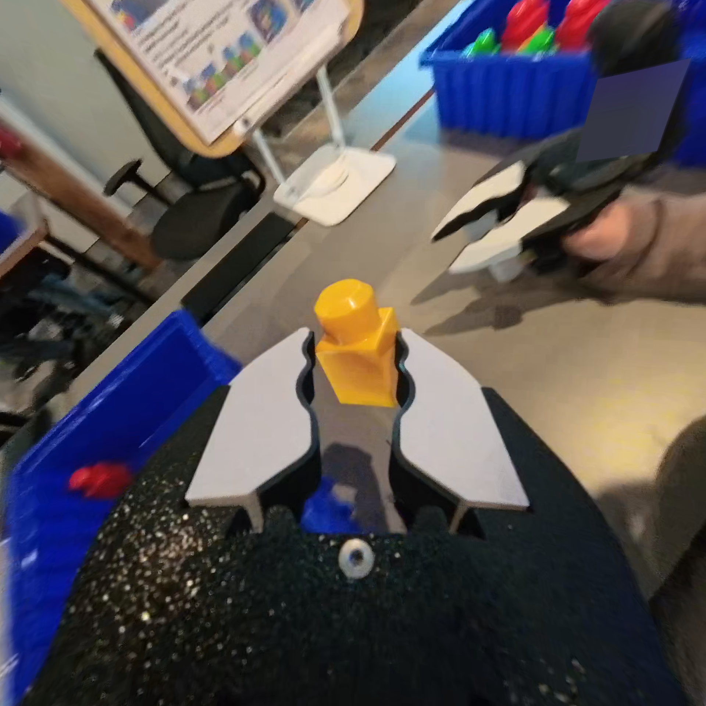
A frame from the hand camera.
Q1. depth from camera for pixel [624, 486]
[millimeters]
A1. About 228 millimetres

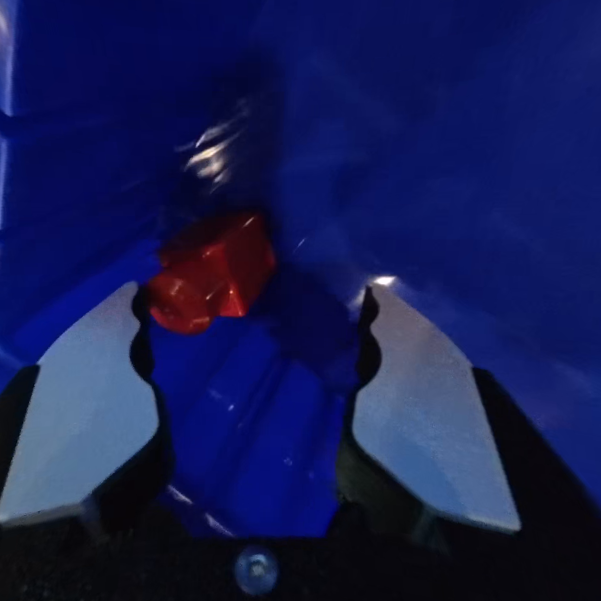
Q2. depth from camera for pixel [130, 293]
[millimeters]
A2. About 109 millimetres

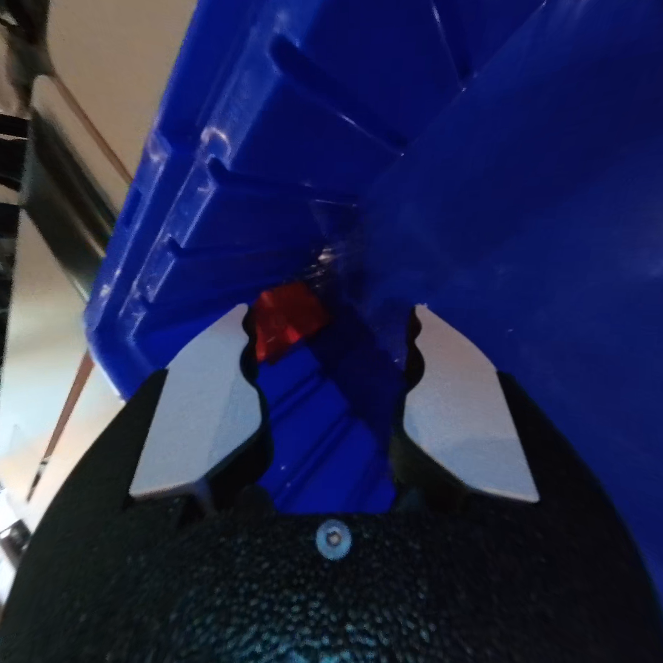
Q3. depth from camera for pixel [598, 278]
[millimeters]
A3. About 121 millimetres

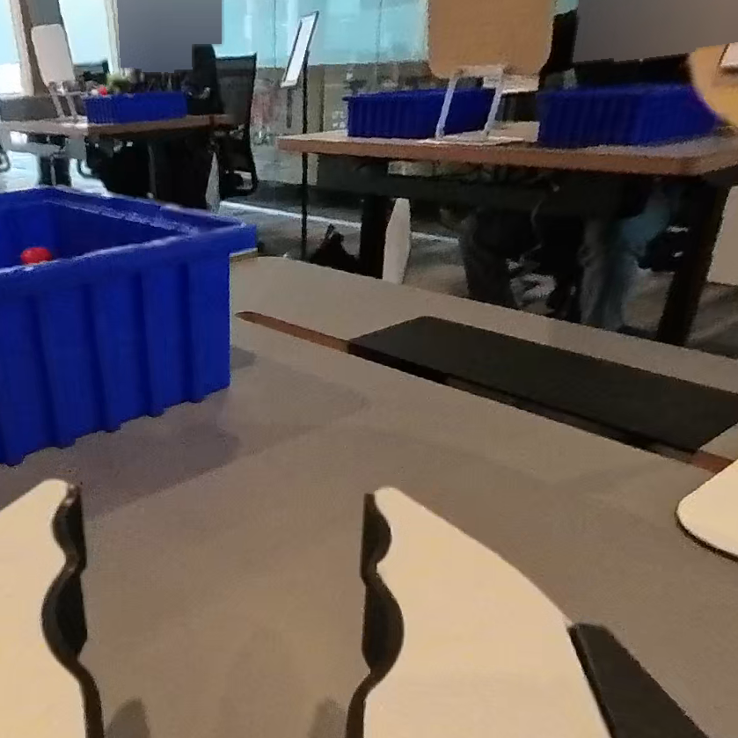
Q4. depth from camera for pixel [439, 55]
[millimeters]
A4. About 2123 millimetres

